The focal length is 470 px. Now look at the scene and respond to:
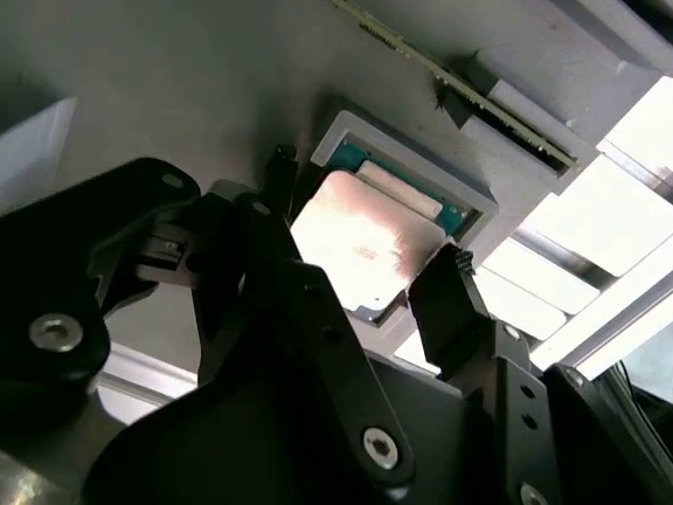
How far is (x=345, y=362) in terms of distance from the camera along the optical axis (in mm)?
74

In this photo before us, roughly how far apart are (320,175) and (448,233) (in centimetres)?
4.4

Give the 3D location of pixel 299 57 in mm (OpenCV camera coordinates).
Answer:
(-10, -54, 129)

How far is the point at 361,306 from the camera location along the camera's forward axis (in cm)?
16.4

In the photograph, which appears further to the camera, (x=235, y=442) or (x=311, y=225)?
(x=311, y=225)

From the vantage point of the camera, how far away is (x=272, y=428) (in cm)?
6.7

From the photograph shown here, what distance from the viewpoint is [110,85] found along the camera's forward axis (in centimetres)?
13.3

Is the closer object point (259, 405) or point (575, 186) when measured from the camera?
point (259, 405)

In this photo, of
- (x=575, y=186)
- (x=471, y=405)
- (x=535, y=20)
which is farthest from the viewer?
(x=575, y=186)

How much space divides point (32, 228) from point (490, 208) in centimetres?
11.7

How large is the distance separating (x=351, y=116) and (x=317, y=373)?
0.260 ft

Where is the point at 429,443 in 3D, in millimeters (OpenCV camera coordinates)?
(15, 31, 74)

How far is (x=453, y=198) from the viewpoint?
0.14 meters

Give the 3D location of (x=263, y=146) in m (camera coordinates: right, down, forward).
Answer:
(-0.023, -0.033, 0.143)

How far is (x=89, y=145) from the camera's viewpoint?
0.468 feet

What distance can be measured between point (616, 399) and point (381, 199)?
3.557ft

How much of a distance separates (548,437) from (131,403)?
0.659ft

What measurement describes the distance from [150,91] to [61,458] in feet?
0.36

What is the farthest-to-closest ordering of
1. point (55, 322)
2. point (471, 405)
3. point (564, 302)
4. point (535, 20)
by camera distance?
point (564, 302), point (535, 20), point (471, 405), point (55, 322)

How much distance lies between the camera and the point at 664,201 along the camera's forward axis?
16.1cm

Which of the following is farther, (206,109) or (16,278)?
(206,109)

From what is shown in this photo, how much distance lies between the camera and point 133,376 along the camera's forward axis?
21.4cm

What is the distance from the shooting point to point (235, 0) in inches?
4.74
